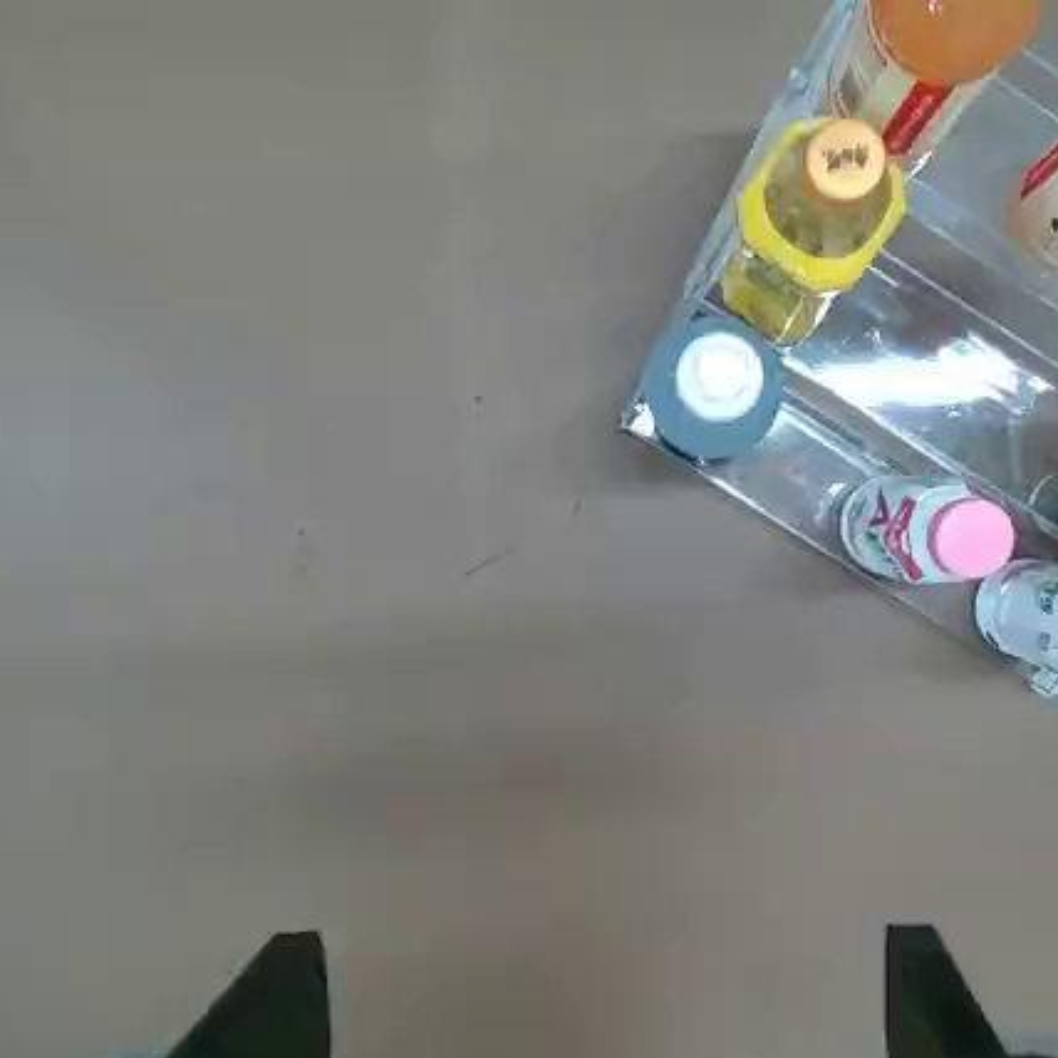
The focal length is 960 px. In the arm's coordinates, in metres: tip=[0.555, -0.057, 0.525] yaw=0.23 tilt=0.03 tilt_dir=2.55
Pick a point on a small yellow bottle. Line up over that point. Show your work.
Small yellow bottle: at (821, 204)
Where the gripper would land: (671, 605)
Offset right in the picture ≈ 0.062 m
Offset up in the picture ≈ 0.178 m
Picture right, in the arm's axes = (cos(yaw), sin(yaw)) = (cos(0.23), sin(0.23)) = (0.974, 0.228)
Picture up, in the arm's axes = (-sin(yaw), cos(yaw)) = (-0.228, 0.974)
Move = offset right · picture right + offset up · picture up = 0.062 · (0.974, 0.228) + 0.178 · (-0.228, 0.974) = (0.020, 0.188) m
New position = tip + move = (0.555, -0.057) + (0.020, 0.188) = (0.575, 0.131) m
Distance to move = √(0.020² + 0.188²) = 0.189 m
Lined up already (within 0.02 m)? 0.189 ≥ 0.02, so no
